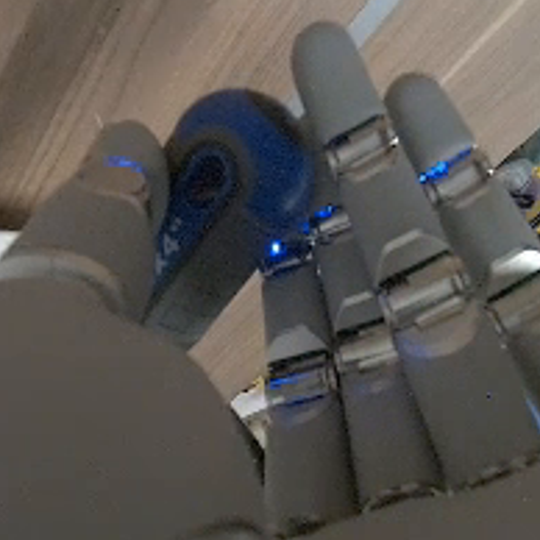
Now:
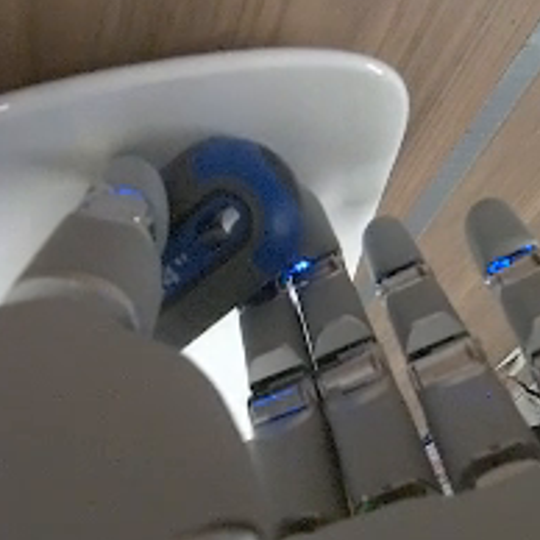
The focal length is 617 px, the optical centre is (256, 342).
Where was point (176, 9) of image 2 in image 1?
out of view
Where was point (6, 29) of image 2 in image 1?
out of view
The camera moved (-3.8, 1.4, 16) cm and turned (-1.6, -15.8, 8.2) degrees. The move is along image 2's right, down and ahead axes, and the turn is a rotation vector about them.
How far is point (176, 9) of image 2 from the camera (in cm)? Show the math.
In image 1: out of view, so can't triangulate
Depth by eye ≈ 13.5 cm
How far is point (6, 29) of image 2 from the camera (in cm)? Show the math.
In image 1: out of view, so can't triangulate
Depth by eye ≈ 12.1 cm
